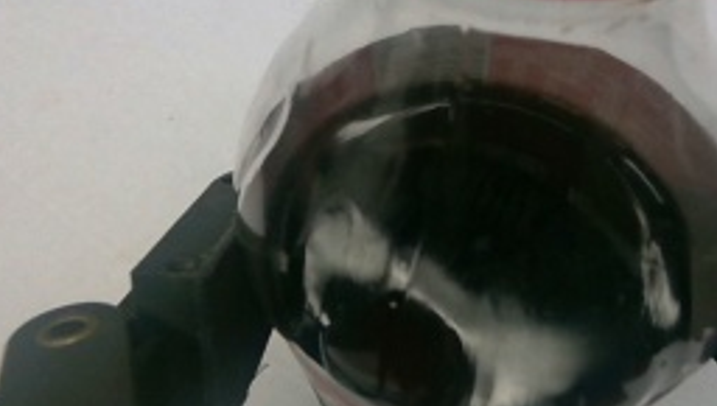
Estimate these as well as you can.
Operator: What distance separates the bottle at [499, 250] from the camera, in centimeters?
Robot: 6.6cm
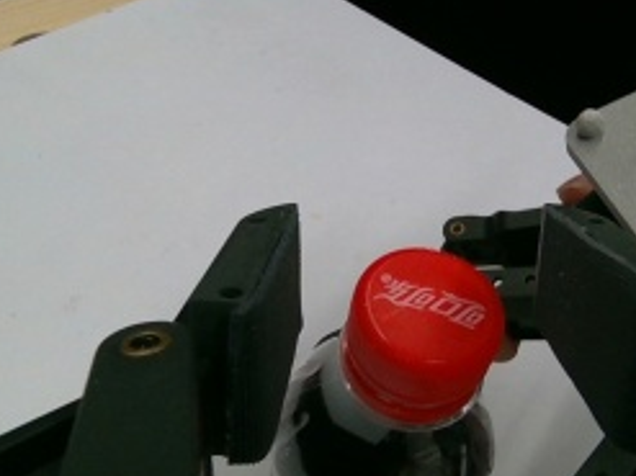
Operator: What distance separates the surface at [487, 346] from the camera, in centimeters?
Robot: 11.5cm
